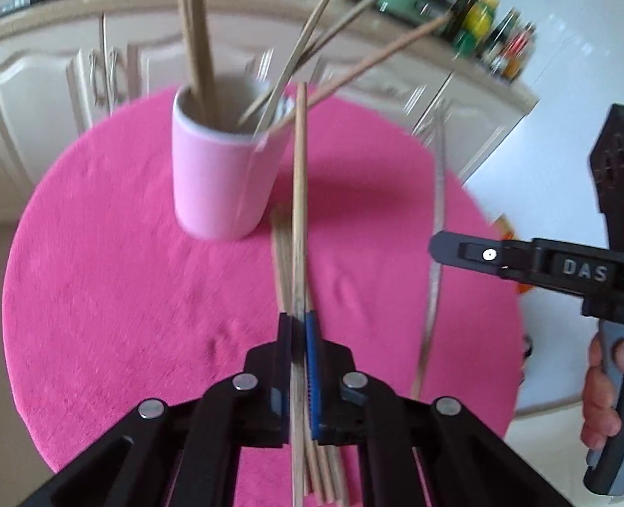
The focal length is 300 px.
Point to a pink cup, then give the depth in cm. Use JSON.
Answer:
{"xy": [221, 183], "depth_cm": 17.6}

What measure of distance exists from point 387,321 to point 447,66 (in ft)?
2.19

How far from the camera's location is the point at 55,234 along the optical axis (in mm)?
182

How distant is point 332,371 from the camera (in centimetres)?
8.4

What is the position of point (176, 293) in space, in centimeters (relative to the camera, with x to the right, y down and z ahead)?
(-9.7, 3.0, 20.0)

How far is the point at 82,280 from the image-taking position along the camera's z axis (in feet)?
0.58

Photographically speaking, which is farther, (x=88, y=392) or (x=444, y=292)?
(x=444, y=292)

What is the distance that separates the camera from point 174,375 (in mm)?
172

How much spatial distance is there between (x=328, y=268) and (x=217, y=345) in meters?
0.11

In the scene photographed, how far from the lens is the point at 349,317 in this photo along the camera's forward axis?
0.24m

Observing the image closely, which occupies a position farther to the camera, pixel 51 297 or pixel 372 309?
pixel 372 309

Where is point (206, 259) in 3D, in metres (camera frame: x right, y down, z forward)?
(-0.080, 0.005, 0.221)

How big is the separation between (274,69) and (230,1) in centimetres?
18.4

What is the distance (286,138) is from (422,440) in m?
0.17

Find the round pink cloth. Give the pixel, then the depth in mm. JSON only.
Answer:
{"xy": [106, 271], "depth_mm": 187}

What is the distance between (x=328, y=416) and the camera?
0.07 m

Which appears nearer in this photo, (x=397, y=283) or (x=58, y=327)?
(x=58, y=327)

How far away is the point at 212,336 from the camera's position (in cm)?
19.5

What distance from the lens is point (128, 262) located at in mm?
197
